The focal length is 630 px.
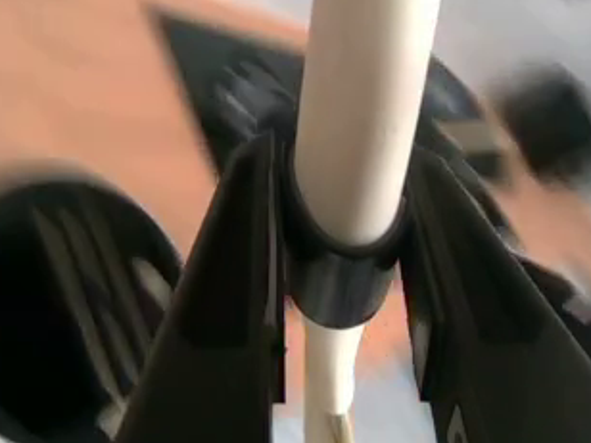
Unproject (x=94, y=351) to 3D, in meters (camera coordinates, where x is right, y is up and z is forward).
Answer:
(-0.088, -0.057, 0.272)

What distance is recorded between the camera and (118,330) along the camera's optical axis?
286 mm

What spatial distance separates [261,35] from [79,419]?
838 mm

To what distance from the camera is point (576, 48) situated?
5.029ft

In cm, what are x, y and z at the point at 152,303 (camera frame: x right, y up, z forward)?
(-7.1, -4.0, 30.8)

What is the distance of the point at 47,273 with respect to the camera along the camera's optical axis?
27.1 cm

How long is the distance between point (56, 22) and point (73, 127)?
5.19 inches

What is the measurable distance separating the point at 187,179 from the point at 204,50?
240mm

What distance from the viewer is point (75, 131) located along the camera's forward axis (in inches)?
23.29

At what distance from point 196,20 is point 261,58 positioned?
13.3cm

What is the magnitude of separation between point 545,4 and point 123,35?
1022 mm

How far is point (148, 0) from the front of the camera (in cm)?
79.1

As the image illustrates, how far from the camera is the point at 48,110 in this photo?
0.576m

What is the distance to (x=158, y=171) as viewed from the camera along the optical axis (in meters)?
0.658

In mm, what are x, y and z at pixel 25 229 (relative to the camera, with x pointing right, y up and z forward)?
(-118, -3, 269)

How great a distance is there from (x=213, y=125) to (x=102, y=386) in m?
0.546

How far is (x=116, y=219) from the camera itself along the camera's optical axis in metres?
0.311

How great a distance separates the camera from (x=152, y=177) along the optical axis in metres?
0.648
